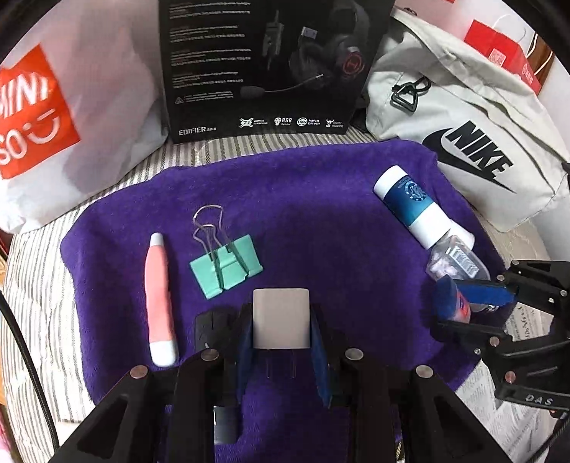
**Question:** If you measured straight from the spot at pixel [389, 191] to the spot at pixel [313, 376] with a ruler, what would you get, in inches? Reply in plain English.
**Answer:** About 6.2 inches, straight-line.

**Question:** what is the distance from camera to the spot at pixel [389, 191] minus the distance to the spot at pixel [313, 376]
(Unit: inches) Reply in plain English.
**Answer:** Something like 2.6 inches.

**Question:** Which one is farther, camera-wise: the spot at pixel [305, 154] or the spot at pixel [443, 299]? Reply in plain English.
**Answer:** The spot at pixel [305, 154], by depth.

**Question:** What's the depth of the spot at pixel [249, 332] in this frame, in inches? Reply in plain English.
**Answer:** The depth is 3.7 inches.

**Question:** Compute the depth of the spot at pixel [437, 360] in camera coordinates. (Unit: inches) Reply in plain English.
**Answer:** I'd estimate 5.2 inches.

